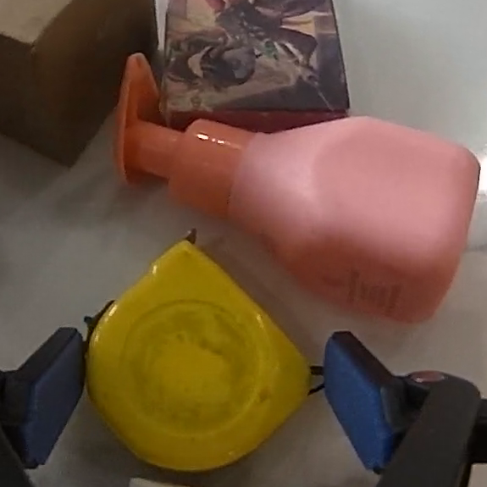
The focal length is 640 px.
If the pink pump bottle at x=336, y=201 shifted slightly left in the frame, would the horizontal distance between the pink pump bottle at x=336, y=201 and the rounded yellow tape measure shrink? yes
If the camera were level and pointing due south, would the brown cardboard box at x=47, y=32 be toward the east or west? east
As the camera sees it, on which side, left or right, is the pink pump bottle at x=336, y=201 free to be touched without a sideways swipe also catching the rounded yellow tape measure? right
